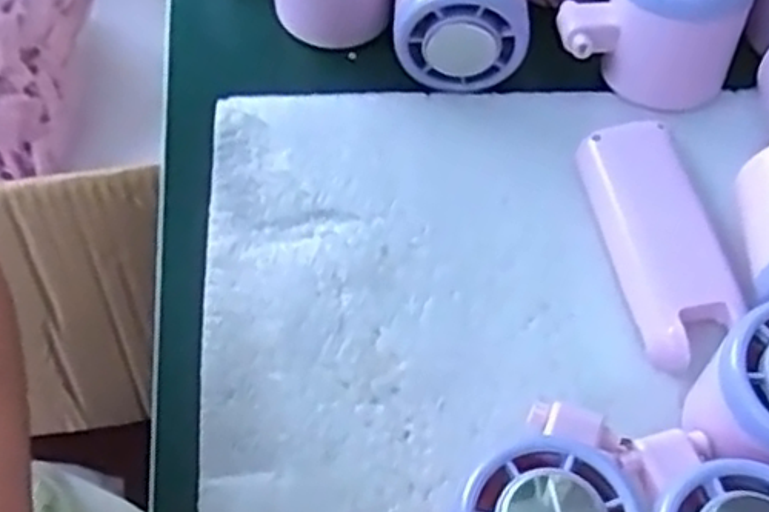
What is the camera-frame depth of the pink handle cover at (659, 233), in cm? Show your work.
Edge pixels: (598, 130), (689, 370)
Actual size across the line of sight ≈ 10.1 cm
Size in pixels = √((689 − 598)² + (370 − 130)²) = 257 px
Focal length ≈ 920 px
Distance from the camera = focal length × actual size / size in pixels = 920 × 10.1 / 257 = 36.2 cm
